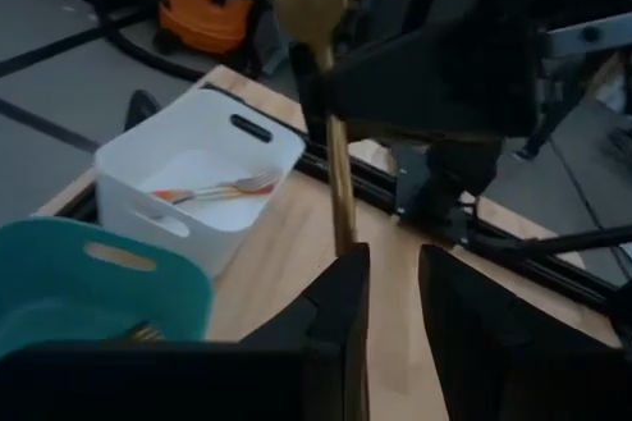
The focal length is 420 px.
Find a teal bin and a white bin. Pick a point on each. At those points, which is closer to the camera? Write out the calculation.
Teal bin: at (74, 282), depth ≈ 31.2 cm
White bin: at (191, 147), depth ≈ 49.6 cm
Depths: 31.2 < 49.6
Closer to the camera: teal bin
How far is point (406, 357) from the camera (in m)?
0.433
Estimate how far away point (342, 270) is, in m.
0.086
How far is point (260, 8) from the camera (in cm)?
243.7
